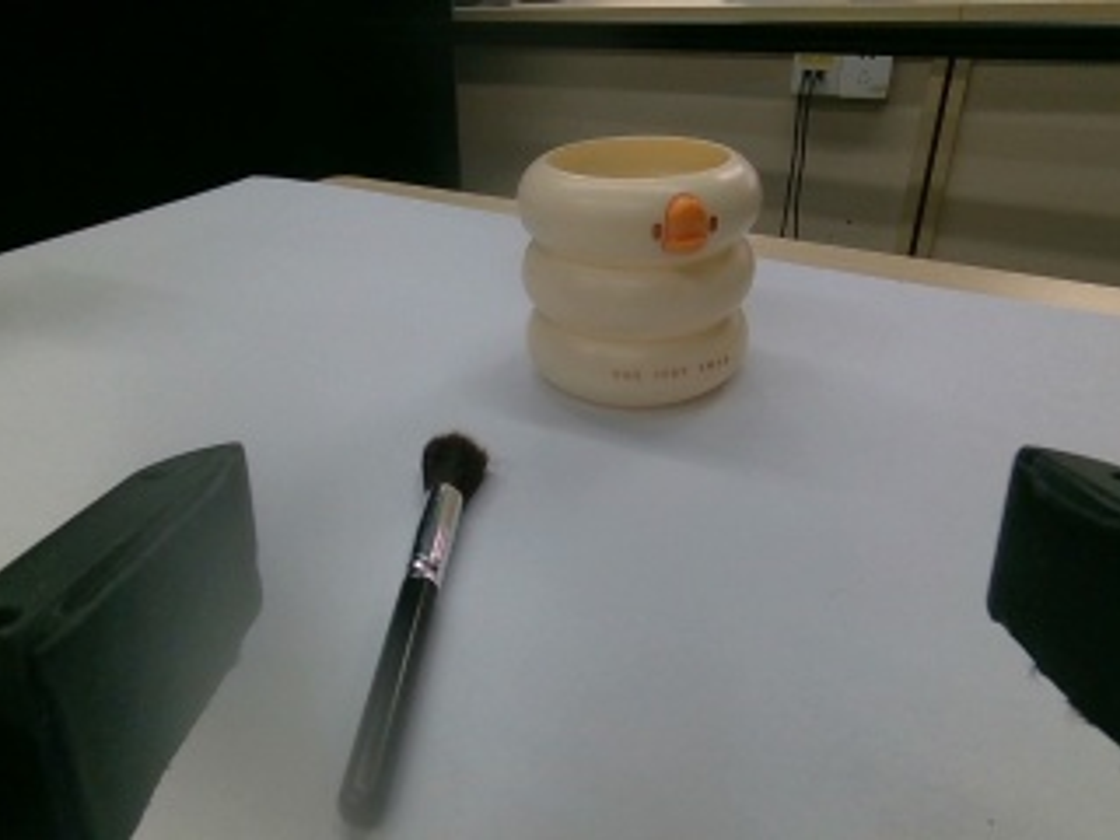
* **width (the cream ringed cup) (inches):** 3.8
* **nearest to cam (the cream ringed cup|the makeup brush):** makeup brush
